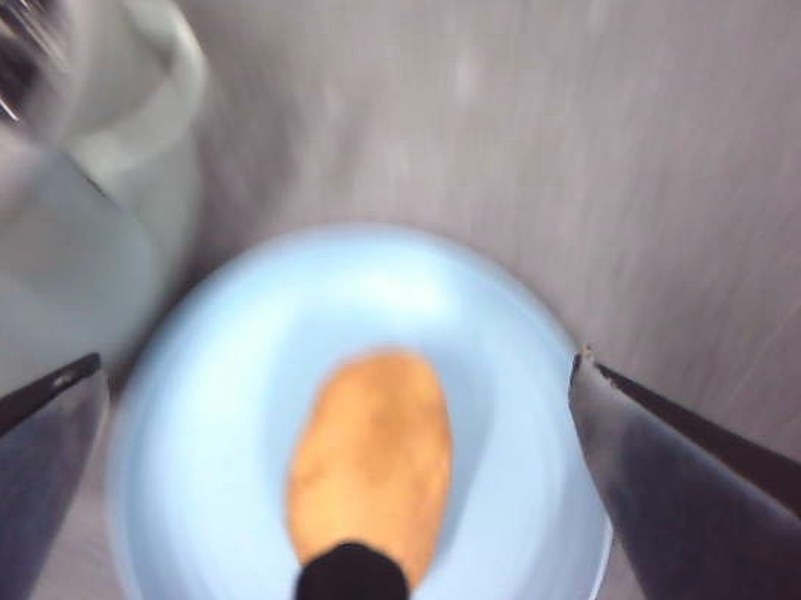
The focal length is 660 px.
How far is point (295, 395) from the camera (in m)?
0.30
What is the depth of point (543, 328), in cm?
28.8
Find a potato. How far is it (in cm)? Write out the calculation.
Pixel: (369, 466)
Endpoints: (356, 539), (399, 351)
Size in pixels = √((399 - 356)² + (539 - 351)²) = 193 px
Physical size ≈ 6.8 cm
Distance from the camera = focal length × physical size / size in pixels = 660 × 6.8 / 193 = 23.3 cm
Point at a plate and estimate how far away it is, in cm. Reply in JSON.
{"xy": [226, 379], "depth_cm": 30.8}
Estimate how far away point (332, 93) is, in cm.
38.6
